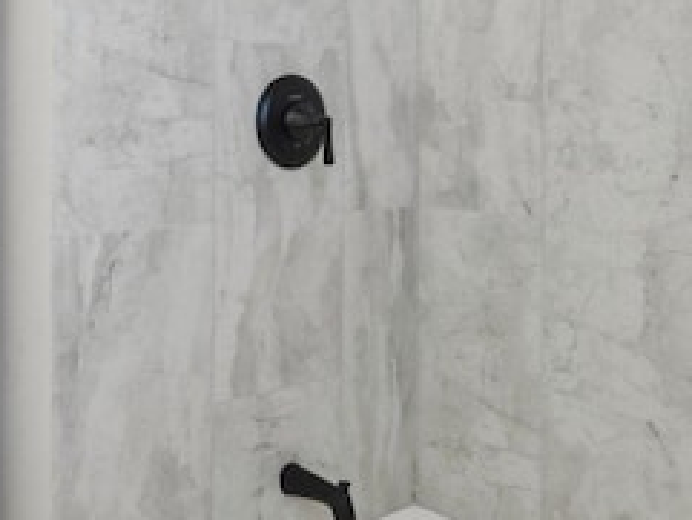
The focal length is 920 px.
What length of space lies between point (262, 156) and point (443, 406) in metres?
0.64

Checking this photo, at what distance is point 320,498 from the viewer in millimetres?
1611

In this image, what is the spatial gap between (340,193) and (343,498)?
0.53 m

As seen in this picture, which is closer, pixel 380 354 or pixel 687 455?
pixel 687 455

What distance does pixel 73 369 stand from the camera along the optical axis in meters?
1.38

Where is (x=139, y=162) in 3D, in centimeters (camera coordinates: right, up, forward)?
(-33, 15, 141)

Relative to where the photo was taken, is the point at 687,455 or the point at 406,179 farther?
the point at 406,179

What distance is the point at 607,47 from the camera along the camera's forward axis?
159 cm

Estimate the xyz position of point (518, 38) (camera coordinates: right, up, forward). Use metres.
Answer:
(0.30, 0.40, 1.71)

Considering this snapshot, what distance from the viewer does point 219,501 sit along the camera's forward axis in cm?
157

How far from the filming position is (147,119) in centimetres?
142

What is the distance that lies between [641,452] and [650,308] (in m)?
0.23

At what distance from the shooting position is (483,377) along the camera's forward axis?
1820mm

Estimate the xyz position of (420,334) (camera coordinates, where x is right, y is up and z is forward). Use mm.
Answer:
(136, -144, 1902)

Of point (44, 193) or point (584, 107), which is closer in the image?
point (44, 193)

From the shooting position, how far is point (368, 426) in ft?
6.00

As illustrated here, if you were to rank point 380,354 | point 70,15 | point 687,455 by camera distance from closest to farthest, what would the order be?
1. point 70,15
2. point 687,455
3. point 380,354

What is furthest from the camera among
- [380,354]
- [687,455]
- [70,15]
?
[380,354]

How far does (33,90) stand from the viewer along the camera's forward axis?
1.36 meters

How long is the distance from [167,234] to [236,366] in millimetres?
272

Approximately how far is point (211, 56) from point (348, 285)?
521 millimetres

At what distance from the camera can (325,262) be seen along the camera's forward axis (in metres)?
1.72

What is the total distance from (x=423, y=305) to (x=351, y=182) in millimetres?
308
